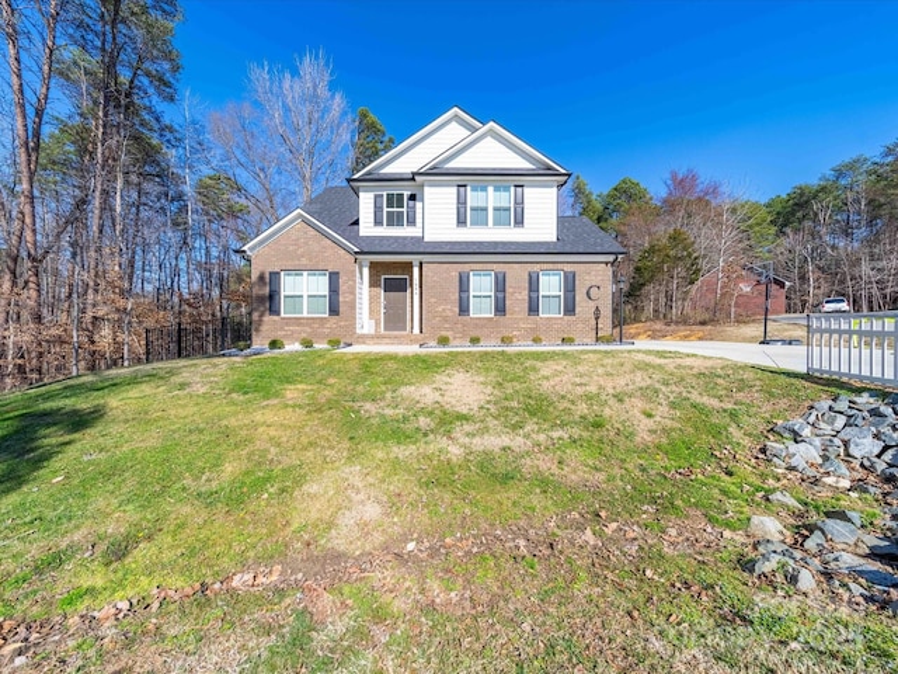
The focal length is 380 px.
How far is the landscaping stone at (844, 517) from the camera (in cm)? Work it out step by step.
Endpoints: (824, 511), (861, 524)
True size ≈ 41.4 cm
Size in the image = sqrt((861 - 824)^2 + (524 - 511)^2) = 39 px
Distance from the camera = focal length * true size / size in the image = 380 * 41.4 / 39 = 403.4 cm
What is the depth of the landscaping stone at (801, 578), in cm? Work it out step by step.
Endpoints: (788, 580), (816, 580)
True size ≈ 21.5 cm
Size in the image = 816 - 788 = 28 px
Distance from the camera = focal length * true size / size in the image = 380 * 21.5 / 28 = 291.8 cm
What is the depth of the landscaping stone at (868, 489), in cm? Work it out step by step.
Endpoints: (853, 485), (881, 493)
True size ≈ 35.2 cm
Size in the image = sqrt((881 - 853)^2 + (493 - 485)^2) = 29 px
Distance from the camera = focal length * true size / size in the image = 380 * 35.2 / 29 = 461.2 cm
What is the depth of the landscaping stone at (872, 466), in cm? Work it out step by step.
Endpoints: (862, 458), (884, 470)
True size ≈ 32.8 cm
Size in the image = sqrt((884 - 862)^2 + (470 - 458)^2) = 25 px
Distance from the camera = focal length * true size / size in the image = 380 * 32.8 / 25 = 498.6 cm
